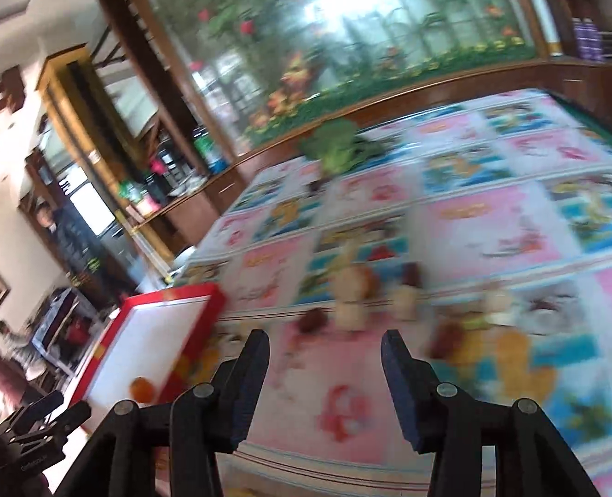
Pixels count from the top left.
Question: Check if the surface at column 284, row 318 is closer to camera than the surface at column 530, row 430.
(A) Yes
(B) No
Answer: B

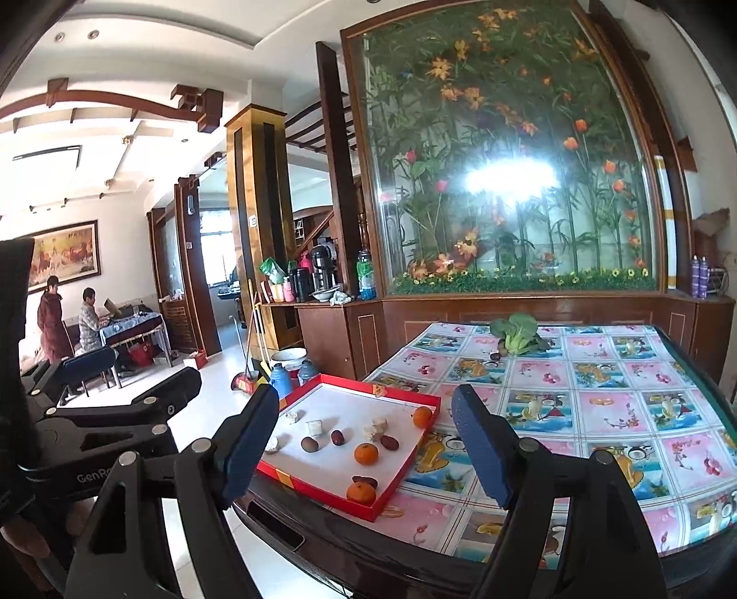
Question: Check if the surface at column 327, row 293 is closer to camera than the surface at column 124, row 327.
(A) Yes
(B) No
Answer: A

